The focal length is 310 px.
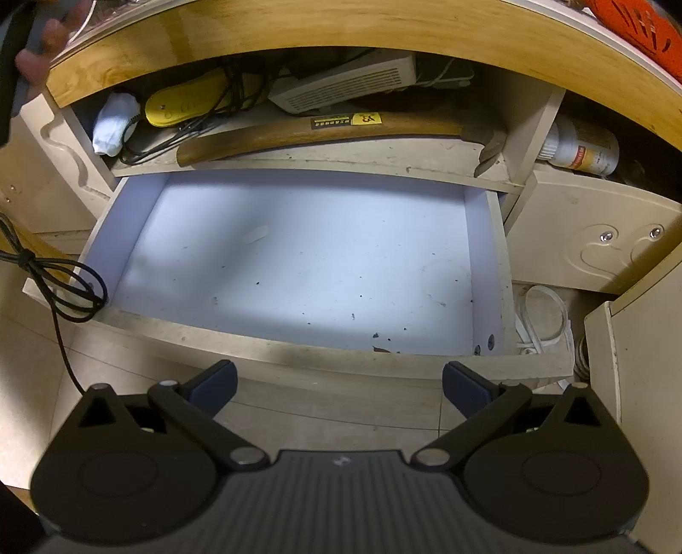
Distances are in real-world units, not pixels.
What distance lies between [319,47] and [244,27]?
0.386 feet

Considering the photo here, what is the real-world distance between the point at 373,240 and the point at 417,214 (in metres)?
0.064

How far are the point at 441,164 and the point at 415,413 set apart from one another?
27.3 centimetres

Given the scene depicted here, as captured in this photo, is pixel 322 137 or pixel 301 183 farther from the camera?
pixel 301 183

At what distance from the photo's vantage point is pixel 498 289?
23.5 centimetres

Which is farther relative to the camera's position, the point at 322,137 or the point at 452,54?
the point at 322,137

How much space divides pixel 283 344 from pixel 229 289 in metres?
0.142

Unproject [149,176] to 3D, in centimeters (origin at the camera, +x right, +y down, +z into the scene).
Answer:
(-24.9, -14.7, 35.1)

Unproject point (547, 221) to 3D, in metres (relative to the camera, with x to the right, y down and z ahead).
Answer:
(0.195, -0.062, 0.248)

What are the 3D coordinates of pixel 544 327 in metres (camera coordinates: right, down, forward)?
(0.291, 0.056, 0.383)

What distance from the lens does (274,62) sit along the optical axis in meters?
0.289

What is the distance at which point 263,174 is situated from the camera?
1.255 ft

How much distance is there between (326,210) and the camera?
1.158ft

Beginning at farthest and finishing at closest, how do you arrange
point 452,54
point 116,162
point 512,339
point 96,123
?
1. point 116,162
2. point 96,123
3. point 512,339
4. point 452,54

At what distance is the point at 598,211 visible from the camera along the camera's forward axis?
0.218 m

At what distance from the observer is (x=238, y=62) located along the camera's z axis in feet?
0.912

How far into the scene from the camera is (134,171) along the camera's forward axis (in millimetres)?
301

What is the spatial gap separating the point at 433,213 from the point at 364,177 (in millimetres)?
94

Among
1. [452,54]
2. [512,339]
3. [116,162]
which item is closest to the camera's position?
[452,54]

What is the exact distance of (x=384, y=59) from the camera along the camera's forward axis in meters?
0.228

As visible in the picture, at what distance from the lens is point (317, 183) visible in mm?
371

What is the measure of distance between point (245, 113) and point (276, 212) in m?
0.125

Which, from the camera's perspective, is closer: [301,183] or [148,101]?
[148,101]
